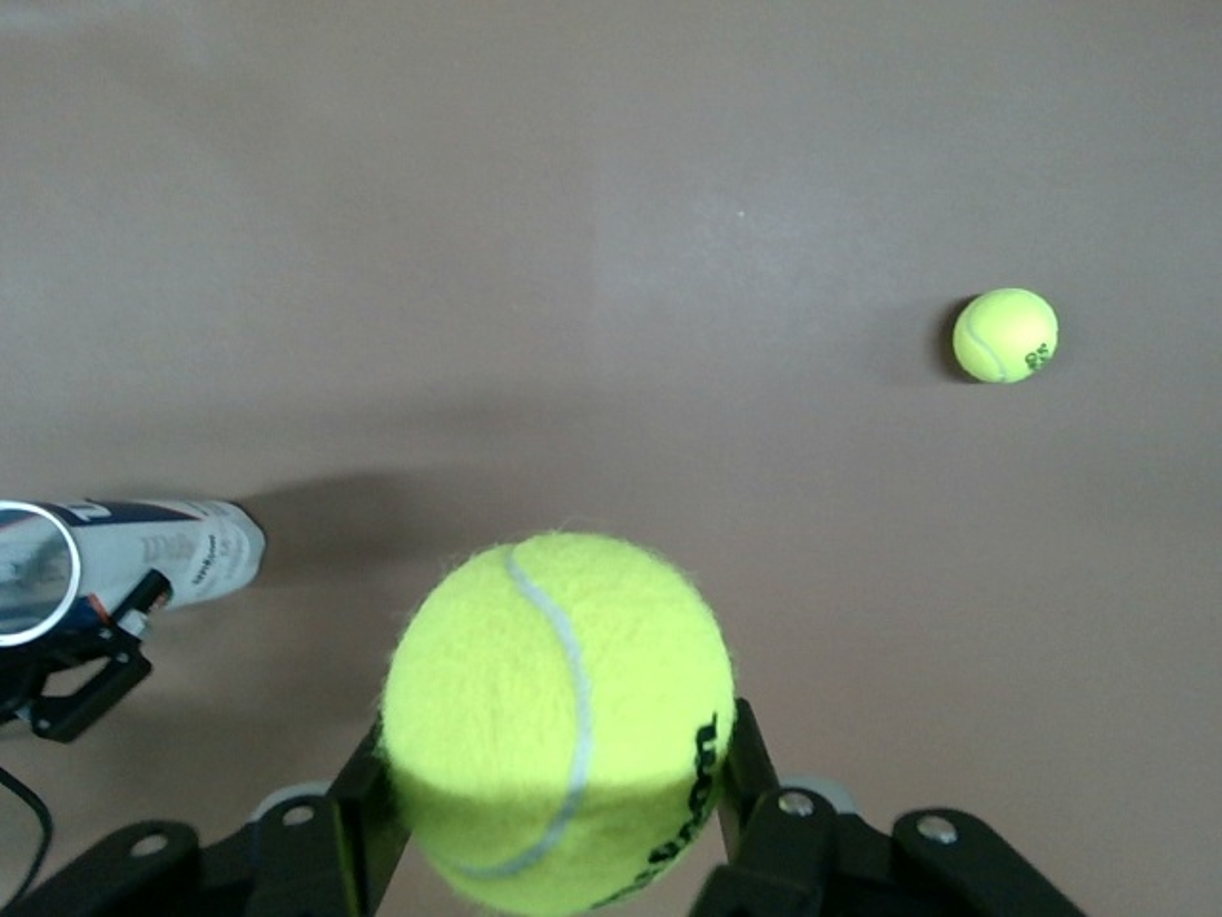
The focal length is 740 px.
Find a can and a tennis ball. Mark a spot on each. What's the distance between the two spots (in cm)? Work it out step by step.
Can: at (73, 558), depth ~ 37.7 cm
Tennis ball: at (558, 698), depth ~ 12.3 cm
Difference across the image ~ 27.0 cm
Depth difference = 37.7 - 12.3 = 25.4 cm
Distance = sqrt(difference across the image**2 + depth difference**2) = sqrt(27.0**2 + 25.4**2) = 37.1 cm
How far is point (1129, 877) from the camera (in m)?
0.661
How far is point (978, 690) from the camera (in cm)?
62.4
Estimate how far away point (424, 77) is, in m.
0.530
